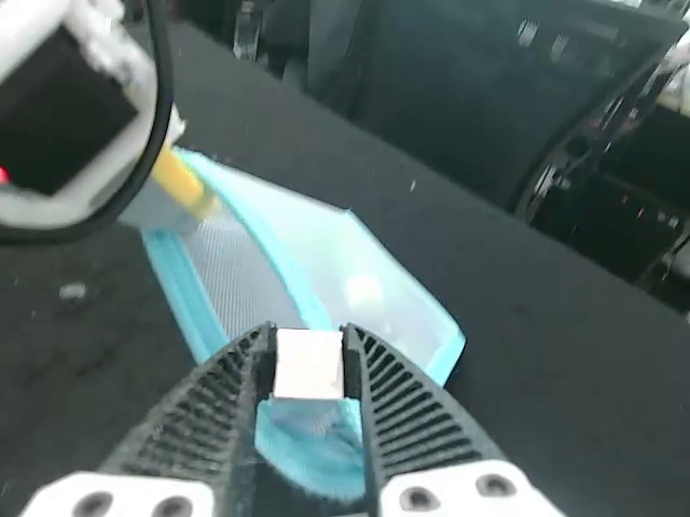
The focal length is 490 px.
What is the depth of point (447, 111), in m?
0.689
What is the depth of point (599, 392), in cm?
30.9
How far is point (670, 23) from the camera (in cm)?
55.0
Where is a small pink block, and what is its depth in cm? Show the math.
Location: (308, 366)
Edge pixels: (308, 399), (311, 331)
Span in the image = sqrt((311 - 308)^2 + (399 - 331)^2) = 68 px
Physical span: about 1.7 cm
Distance from the camera = focal length * physical span / span in the image = 490 * 1.7 / 68 = 12.2 cm
